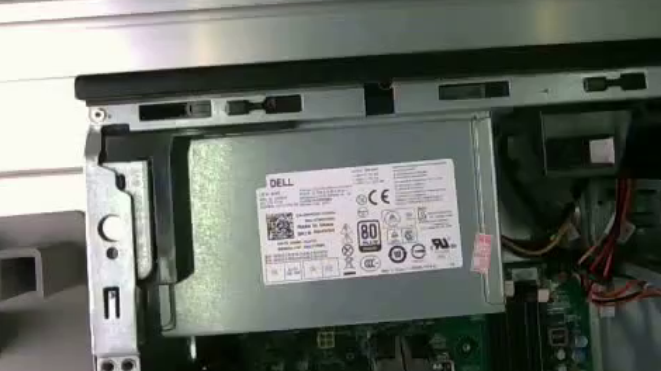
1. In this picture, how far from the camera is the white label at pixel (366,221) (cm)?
21.6 centimeters
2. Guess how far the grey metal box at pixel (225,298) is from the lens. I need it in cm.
21.4 centimeters
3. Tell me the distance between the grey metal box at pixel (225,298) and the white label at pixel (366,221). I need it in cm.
6.2 centimeters
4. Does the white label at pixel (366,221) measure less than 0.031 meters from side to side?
No
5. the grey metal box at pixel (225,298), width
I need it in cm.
7.6 centimeters
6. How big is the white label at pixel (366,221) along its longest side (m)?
0.077 meters
